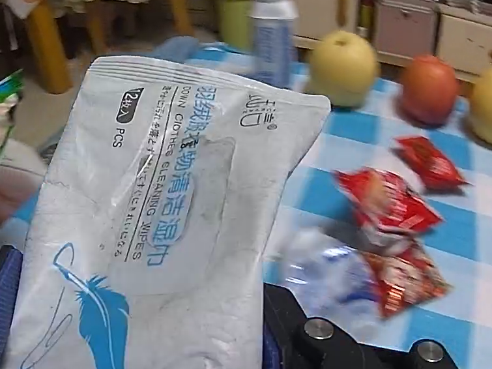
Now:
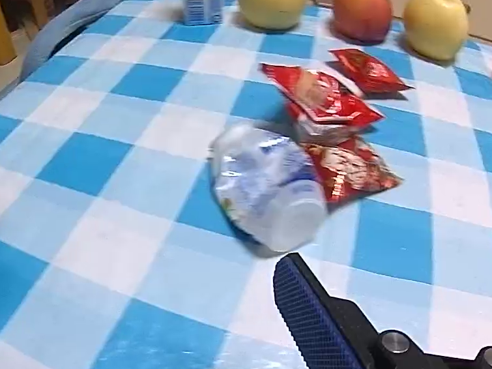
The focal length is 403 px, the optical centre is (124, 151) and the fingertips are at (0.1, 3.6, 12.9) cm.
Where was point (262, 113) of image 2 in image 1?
[328, 210]
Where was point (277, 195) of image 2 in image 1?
[338, 312]
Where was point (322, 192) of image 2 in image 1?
[379, 311]
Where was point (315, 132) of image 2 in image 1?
[378, 241]
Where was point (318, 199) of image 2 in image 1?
[376, 320]
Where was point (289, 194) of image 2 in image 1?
[349, 314]
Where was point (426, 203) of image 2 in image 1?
[470, 312]
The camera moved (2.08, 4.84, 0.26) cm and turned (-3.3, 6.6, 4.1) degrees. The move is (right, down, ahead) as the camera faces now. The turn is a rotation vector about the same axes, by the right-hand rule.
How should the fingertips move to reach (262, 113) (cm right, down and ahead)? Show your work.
Match in image 1: (328, 210)
Lens distortion: too large to triangulate
Estimated depth ~ 30.9 cm
Right of the camera ~ 11.1 cm
Down from the camera ~ -3.0 cm
Offset = (right, down, depth) - fingertips = (11.1, -3.0, 30.9) - (0.1, 3.6, 12.9) = (11.0, -6.6, 18.0) cm
Between the fingers? no
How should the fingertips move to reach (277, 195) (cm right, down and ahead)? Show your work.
Match in image 1: (338, 312)
Lens distortion: too large to triangulate
Estimated depth ~ 20.6 cm
Right of the camera ~ 8.3 cm
Down from the camera ~ 2.4 cm
Offset = (right, down, depth) - fingertips = (8.3, 2.4, 20.6) - (0.1, 3.6, 12.9) = (8.2, -1.2, 7.7) cm
Between the fingers? no
